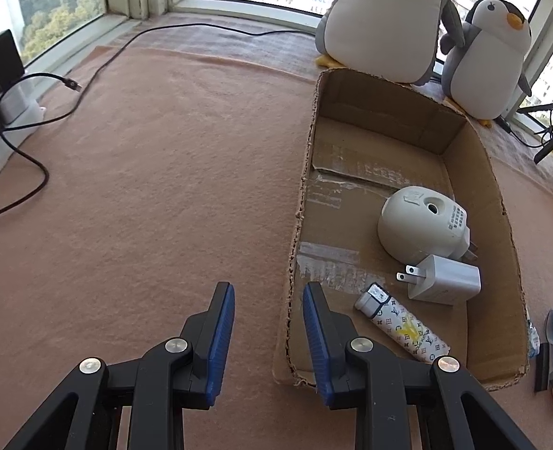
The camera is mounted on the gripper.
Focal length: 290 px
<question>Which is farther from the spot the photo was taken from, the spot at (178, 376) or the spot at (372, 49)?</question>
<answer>spot at (372, 49)</answer>
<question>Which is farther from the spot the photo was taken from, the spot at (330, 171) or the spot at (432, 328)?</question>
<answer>spot at (330, 171)</answer>
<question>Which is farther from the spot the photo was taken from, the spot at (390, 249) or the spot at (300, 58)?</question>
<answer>spot at (300, 58)</answer>
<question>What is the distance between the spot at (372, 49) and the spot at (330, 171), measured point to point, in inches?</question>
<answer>8.5</answer>
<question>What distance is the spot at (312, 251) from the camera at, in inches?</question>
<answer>8.1</answer>
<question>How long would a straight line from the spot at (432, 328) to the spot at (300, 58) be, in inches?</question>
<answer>14.6</answer>
